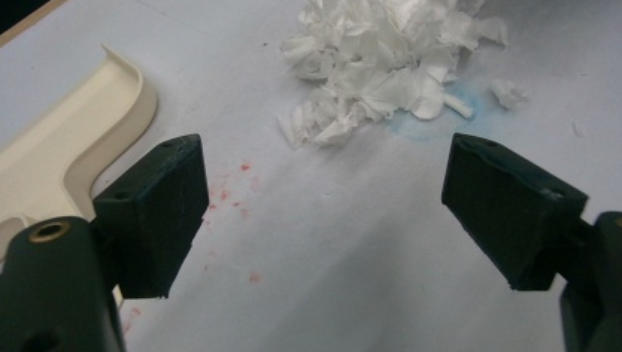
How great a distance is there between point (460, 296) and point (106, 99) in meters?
0.251

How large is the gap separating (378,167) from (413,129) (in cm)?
2.7

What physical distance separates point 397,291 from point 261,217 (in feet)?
0.226

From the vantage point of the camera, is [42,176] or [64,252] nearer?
[64,252]

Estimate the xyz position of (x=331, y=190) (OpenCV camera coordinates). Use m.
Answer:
(0.010, 0.007, 0.153)

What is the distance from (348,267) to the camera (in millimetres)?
134

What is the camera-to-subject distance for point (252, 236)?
151mm

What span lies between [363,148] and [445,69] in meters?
0.062

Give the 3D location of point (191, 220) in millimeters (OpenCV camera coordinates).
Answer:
(-35, 13, 94)

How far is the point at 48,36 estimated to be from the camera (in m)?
0.311

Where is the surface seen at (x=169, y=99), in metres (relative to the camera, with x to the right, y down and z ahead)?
(-0.095, -0.052, 0.216)

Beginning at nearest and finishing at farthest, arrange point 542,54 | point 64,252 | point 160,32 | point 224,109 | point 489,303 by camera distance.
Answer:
point 64,252 → point 489,303 → point 542,54 → point 224,109 → point 160,32

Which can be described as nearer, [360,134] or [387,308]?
[387,308]

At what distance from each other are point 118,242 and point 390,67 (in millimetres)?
158

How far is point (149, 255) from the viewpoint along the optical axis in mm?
73

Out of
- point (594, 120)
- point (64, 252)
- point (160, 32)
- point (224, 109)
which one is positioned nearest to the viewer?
point (64, 252)

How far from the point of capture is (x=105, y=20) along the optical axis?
0.299m

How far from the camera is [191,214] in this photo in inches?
3.70

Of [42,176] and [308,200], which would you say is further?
[42,176]

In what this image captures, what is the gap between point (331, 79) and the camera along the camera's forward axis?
0.184m

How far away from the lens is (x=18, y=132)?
0.243m

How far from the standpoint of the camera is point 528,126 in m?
0.144

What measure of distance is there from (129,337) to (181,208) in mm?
94
